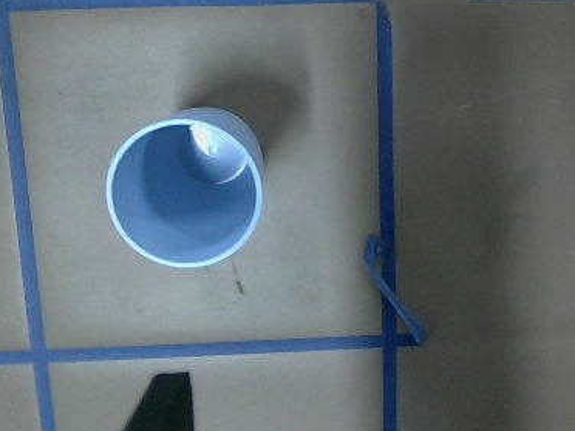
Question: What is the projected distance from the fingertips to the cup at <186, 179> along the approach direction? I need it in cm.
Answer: 30.4 cm.

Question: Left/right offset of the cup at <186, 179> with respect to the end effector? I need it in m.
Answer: Left by 0.125 m.

